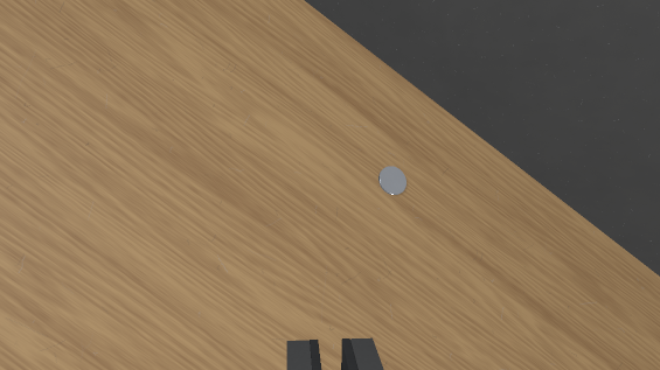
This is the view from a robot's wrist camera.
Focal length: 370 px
Q: how far are the fingertips from the coin? [cm] Answer: 20.4
What distance along the pointing axis separates the jaws from the spot at (365, 246)? [cm] Answer: 16.2
The spot at (365, 246), left or right of the fingertips, and how much? [cm] Answer: right: 4.3
